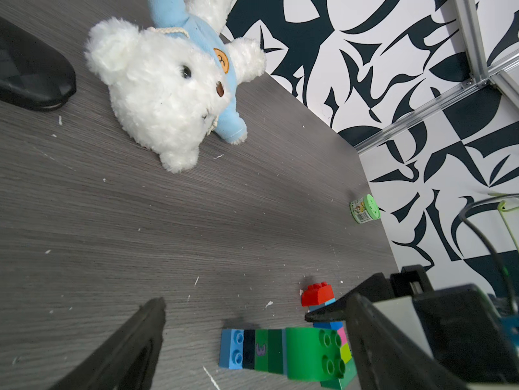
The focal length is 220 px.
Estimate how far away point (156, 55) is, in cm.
19.9
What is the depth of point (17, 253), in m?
0.160
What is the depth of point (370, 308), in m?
0.082
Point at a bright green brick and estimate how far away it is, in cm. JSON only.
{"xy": [316, 363], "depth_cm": 16.3}
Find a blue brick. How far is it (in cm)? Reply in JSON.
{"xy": [231, 340], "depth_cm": 22.0}
